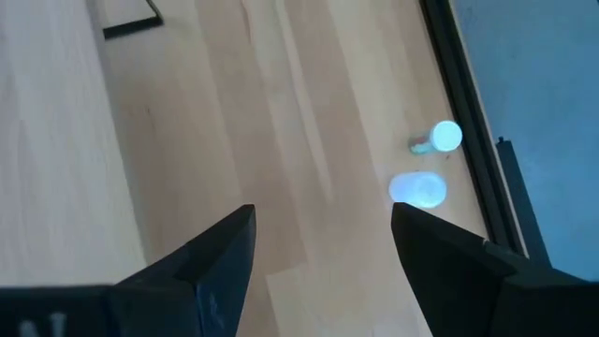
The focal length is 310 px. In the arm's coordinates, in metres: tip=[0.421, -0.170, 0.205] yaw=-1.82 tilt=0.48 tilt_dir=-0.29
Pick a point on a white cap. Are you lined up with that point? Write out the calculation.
White cap: at (445, 132)
Spot straight below the gripper: (305, 208)
Offset right in the image ≈ 0.121 m
Offset up in the image ≈ 0.067 m
Image right, in the arm's axes = (cos(yaw), sin(yaw)) = (cos(-1.82), sin(-1.82)) = (-0.247, -0.969)
Image up, in the arm's axes = (-sin(yaw), cos(yaw)) = (0.969, -0.247)
Move = offset right × image right + offset up × image up = 0.121 × (-0.247, -0.969) + 0.067 × (0.969, -0.247) = (0.035, -0.134) m
Target = tip + move = (0.421, -0.170) + (0.035, -0.134) = (0.456, -0.304) m
Length of the move = √(0.035² + (-0.134)²) = 0.138 m
Lined up (within 0.02 m)? 0.138 ≥ 0.02, so no
